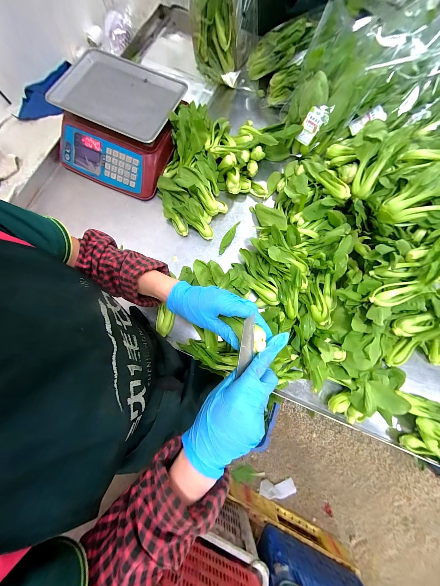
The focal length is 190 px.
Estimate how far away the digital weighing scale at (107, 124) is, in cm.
58.1
